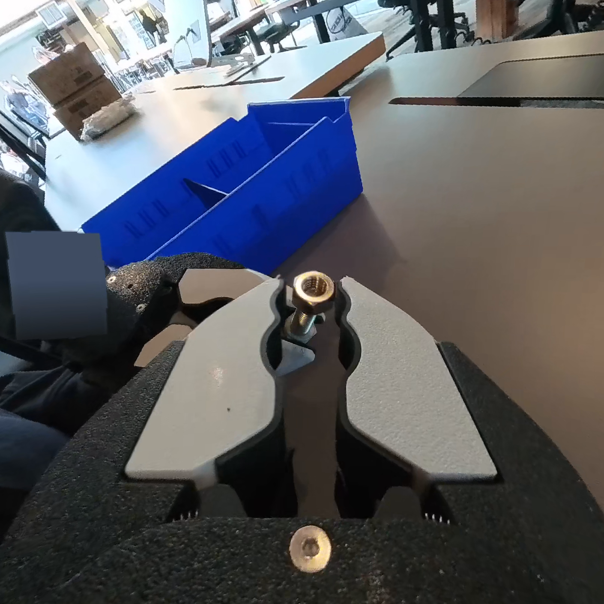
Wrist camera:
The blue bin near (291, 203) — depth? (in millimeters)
351 millimeters
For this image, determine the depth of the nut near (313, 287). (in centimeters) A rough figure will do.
14 centimeters
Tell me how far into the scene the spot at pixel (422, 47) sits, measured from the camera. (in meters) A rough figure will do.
2.25 meters
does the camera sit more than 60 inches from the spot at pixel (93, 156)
no
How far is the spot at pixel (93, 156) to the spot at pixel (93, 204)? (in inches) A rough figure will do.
21 inches
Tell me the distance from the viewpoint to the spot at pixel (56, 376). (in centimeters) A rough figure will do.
29 centimeters
